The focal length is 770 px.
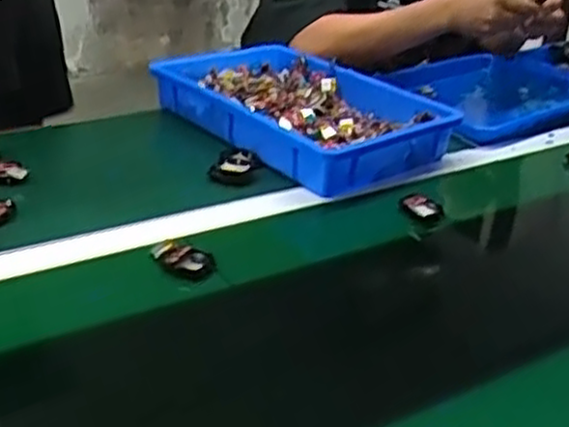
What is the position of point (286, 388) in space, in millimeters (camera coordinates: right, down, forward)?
(3, 305, 1345)

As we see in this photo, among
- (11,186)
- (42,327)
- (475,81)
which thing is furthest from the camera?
(475,81)

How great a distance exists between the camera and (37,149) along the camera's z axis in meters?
0.974

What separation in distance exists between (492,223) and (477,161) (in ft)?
5.393

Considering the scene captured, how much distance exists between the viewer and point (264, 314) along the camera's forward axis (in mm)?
1348

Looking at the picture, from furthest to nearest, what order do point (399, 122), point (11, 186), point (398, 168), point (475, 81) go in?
point (475, 81), point (399, 122), point (398, 168), point (11, 186)

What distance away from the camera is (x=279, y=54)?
1.170 meters

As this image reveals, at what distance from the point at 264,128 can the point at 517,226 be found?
1921 mm

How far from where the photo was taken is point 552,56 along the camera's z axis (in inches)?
54.70

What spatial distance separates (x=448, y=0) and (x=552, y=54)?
1.270ft

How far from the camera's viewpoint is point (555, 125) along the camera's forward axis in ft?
3.605

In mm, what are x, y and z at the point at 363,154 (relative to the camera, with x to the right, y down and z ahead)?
(89, -67, 869)

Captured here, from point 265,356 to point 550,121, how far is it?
23.89 inches

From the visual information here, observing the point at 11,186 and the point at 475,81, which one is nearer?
the point at 11,186

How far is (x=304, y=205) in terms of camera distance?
88.3 centimetres

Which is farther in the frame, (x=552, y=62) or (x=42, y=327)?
(x=552, y=62)

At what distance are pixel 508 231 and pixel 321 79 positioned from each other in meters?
1.754

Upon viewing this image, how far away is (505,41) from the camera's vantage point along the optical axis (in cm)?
131.4

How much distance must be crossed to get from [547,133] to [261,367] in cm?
60.7

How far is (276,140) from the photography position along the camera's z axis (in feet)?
2.945

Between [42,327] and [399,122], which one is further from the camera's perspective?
[399,122]

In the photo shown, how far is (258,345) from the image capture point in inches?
52.67

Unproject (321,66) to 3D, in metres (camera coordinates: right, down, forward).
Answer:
(0.053, -0.215, 1.126)
